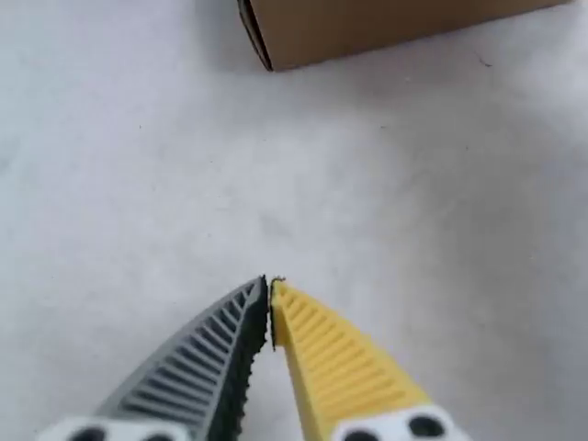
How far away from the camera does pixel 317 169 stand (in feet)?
0.607

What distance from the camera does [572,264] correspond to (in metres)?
0.151

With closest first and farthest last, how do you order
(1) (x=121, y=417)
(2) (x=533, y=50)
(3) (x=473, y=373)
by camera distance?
(1) (x=121, y=417) < (3) (x=473, y=373) < (2) (x=533, y=50)

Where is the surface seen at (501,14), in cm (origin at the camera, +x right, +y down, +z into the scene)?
(9.7, -9.8, 19.6)

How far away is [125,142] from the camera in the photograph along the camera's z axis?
8.32 inches

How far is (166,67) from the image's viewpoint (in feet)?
0.744

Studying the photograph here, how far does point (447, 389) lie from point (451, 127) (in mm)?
107

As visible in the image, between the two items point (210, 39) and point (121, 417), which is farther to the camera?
point (210, 39)

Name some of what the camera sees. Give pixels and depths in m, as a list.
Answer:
- box (367, 28): 0.192 m

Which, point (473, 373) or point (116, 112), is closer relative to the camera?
point (473, 373)

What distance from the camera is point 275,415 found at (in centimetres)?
14.9

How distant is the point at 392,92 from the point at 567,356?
12.7cm

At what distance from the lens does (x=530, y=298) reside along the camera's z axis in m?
0.149

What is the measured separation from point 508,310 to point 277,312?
3.39 inches

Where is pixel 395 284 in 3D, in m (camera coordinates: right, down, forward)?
(0.039, 0.024, 0.159)

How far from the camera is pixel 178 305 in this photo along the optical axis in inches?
6.78

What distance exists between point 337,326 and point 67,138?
185 millimetres

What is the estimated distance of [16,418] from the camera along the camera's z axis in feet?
0.546
